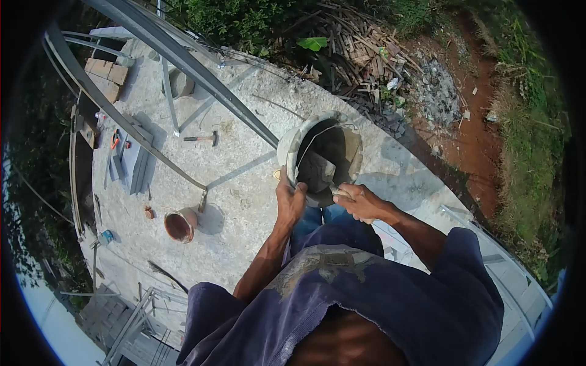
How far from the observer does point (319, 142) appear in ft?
1.93

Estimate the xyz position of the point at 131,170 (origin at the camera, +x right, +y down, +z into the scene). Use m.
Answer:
(-1.360, -0.127, 1.174)

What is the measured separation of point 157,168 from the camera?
132.3 cm

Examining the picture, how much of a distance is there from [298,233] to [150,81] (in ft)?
5.52

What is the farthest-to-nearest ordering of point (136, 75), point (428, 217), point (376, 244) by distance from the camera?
point (428, 217) → point (136, 75) → point (376, 244)

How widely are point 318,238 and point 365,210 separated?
202 millimetres

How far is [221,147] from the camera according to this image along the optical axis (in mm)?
1267

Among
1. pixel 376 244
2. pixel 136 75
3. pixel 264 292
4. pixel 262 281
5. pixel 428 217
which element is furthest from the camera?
pixel 428 217

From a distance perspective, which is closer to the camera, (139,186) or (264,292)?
(264,292)

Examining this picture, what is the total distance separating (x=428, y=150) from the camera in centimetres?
607.4

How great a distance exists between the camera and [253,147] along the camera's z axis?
1.26 meters

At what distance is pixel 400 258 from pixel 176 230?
205.1 cm

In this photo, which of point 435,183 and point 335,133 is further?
point 435,183

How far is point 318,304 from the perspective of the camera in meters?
0.18

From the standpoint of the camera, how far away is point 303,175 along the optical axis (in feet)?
1.58

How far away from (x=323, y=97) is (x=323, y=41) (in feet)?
8.54

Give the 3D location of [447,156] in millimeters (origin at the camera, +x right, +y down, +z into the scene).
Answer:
(6891, -1286, 6089)

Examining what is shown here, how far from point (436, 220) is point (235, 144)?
1.98 metres

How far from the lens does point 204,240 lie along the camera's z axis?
1.54 m

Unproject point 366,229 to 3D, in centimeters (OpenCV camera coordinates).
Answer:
(24.2, 14.1, 55.8)

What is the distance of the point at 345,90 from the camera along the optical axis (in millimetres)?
4736

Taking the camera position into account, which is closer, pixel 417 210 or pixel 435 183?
pixel 435 183

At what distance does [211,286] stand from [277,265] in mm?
154
